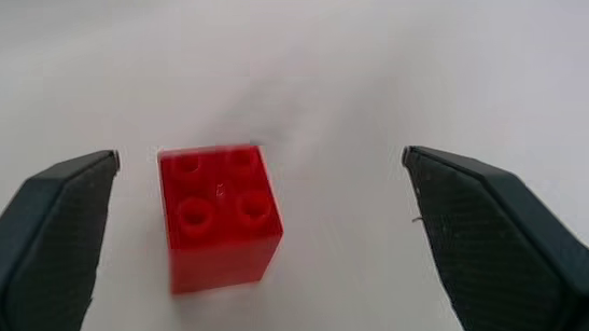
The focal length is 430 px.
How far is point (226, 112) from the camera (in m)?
0.19
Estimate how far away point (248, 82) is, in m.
0.20
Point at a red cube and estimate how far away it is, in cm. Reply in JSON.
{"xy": [219, 214], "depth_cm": 12.1}
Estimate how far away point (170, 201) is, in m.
0.12
